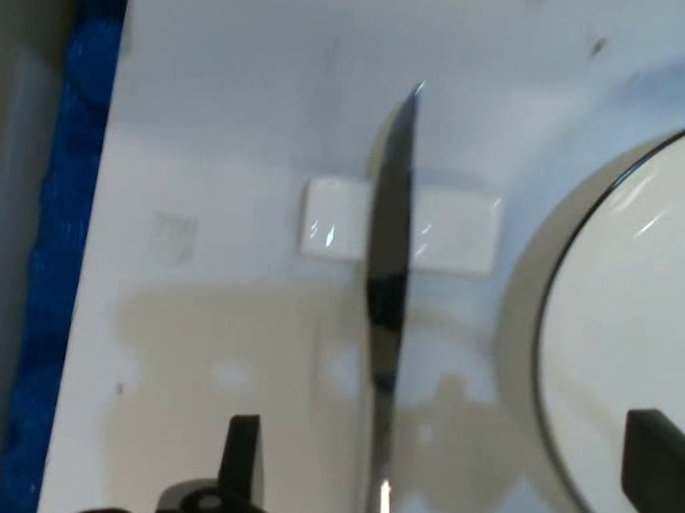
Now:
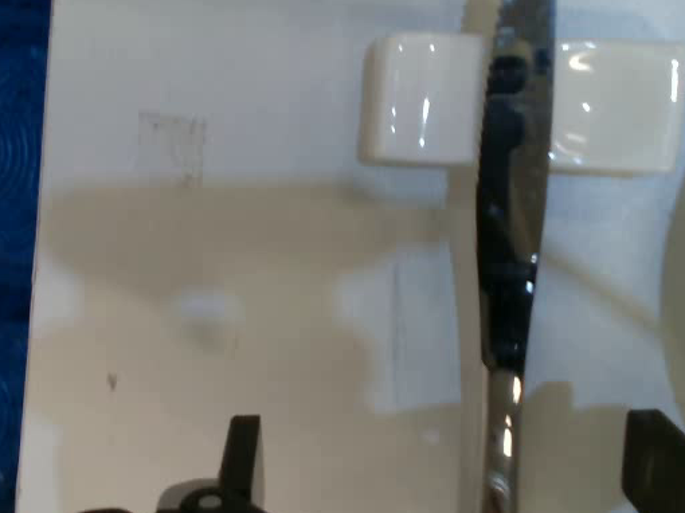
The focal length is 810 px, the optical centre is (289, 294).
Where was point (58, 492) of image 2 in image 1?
[77, 468]
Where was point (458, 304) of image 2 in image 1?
[357, 353]
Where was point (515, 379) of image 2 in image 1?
[389, 400]
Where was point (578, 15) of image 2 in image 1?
[439, 171]
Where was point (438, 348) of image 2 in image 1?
[343, 383]
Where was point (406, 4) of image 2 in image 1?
[331, 156]
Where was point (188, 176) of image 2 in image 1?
[184, 256]
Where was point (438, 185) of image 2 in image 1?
[347, 273]
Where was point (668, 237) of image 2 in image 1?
[495, 318]
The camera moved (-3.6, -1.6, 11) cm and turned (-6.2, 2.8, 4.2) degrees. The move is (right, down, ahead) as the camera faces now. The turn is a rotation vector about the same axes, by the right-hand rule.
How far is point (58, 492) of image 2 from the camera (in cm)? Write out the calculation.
In image 1: (77, 468)
Lens distortion: small
Corrected for the turn = (77, 468) rotated by (6.2, -2.8, -4.2) degrees = (49, 396)
Disparity in y = 396 - 492 = -96 px
Pixels from centre = 396 - 294 = 102 px
Depth = (focal length * move down - pixels from centre * move ahead) / disparity = (810 * (-1.6) - 102 * 11) / (-96) = (-1296 - 1122) / (-96) = -2418 / (-96) = 25.2 cm
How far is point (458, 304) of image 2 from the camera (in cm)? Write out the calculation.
In image 1: (357, 353)
Lens distortion: small
Corrected for the turn = (357, 353) rotated by (6.2, -2.8, -4.2) degrees = (318, 262)
Disparity in x = 318 - 458 = -140 px
Pixels from centre = 318 - 289 = 29 px
Depth = (focal length * move right - pixels from centre * move ahead) / disparity = (810 * (-3.6) - 29 * 11) / (-140) = (-2916 - 319) / (-140) = -3235 / (-140) = 23.1 cm
